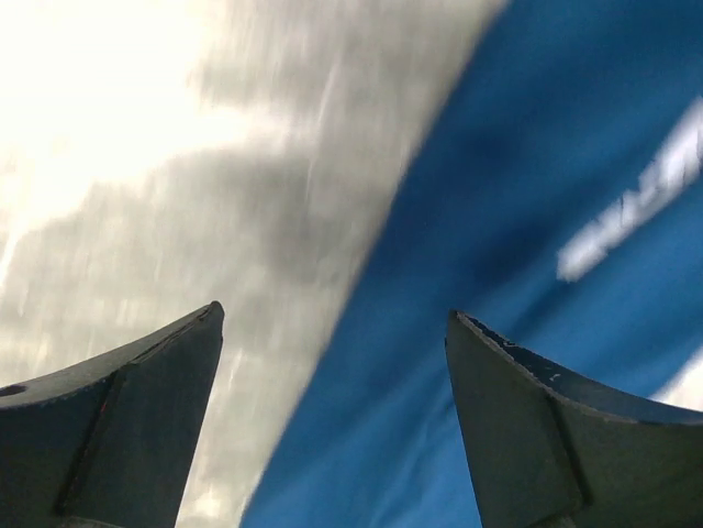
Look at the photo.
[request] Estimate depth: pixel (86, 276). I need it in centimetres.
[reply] ~17 cm.
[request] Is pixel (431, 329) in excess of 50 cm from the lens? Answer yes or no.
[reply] No.
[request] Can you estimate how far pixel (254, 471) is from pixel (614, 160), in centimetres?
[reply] ~25 cm.
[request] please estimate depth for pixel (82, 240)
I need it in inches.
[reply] ~6 in.
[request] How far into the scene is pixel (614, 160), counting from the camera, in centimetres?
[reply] ~17 cm.
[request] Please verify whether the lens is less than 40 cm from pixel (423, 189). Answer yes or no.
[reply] Yes.
